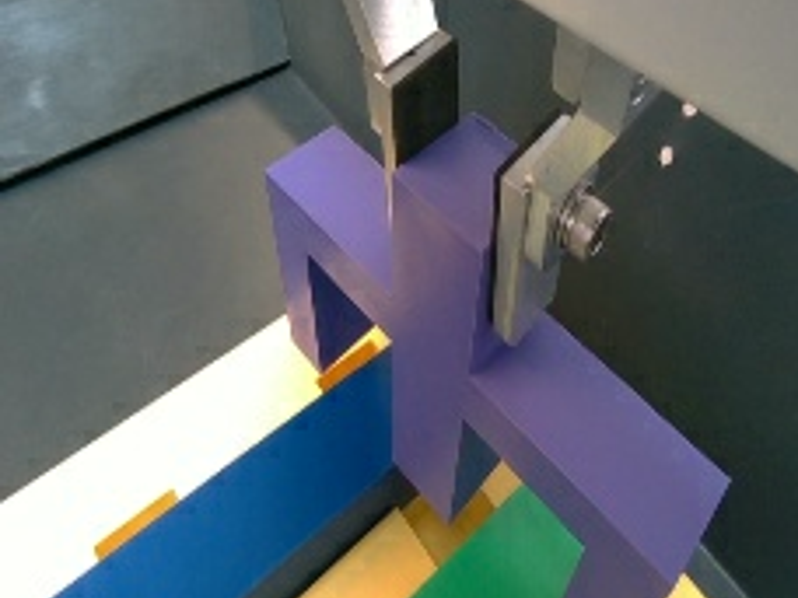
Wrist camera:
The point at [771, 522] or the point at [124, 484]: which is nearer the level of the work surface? The point at [771, 522]
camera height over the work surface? 0.263 m
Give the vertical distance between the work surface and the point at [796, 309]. 0.101 m
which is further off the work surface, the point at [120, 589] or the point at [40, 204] The point at [120, 589]
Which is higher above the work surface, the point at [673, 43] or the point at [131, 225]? The point at [673, 43]
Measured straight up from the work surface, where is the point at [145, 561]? 0.081 m
